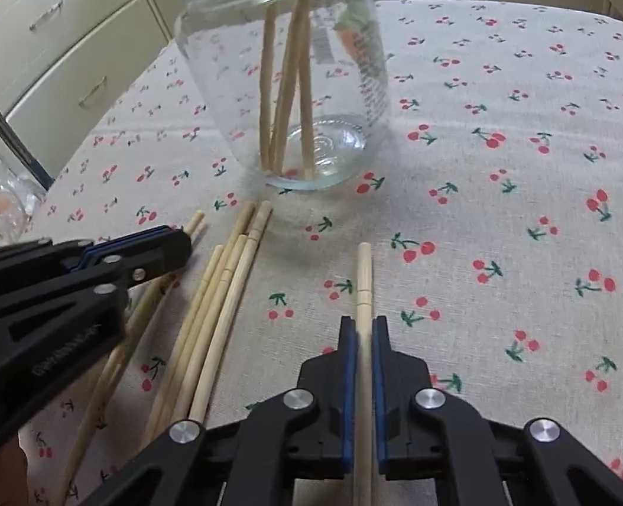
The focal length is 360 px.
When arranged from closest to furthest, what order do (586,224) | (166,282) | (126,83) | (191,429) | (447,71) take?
(191,429), (586,224), (166,282), (447,71), (126,83)

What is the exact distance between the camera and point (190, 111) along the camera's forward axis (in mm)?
262

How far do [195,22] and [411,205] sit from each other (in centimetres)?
12.0

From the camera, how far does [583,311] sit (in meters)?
0.109

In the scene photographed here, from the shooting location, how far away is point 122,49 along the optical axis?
103.3cm

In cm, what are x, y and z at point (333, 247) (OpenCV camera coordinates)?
(0.9, -0.2, 15.9)

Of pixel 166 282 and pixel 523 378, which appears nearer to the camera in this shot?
pixel 523 378

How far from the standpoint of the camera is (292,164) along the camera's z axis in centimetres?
17.1

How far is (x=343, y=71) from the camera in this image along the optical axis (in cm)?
13.1

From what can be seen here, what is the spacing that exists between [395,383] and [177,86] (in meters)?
0.315

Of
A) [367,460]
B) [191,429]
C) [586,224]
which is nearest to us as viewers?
[191,429]

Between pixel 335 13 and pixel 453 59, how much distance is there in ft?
0.466

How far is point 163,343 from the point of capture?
6.15 inches

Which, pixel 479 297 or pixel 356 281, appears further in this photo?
pixel 356 281

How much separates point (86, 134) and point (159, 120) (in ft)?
3.393

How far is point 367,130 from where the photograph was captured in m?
0.162

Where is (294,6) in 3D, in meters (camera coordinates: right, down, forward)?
(-0.009, -0.083, 0.103)

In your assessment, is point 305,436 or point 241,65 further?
point 241,65

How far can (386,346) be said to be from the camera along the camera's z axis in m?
0.102

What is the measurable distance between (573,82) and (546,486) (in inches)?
9.24

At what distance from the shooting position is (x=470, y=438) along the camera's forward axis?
62mm

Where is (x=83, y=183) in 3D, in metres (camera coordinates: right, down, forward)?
(-0.192, -0.054, 0.256)

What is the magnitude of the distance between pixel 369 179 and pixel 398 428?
0.414ft
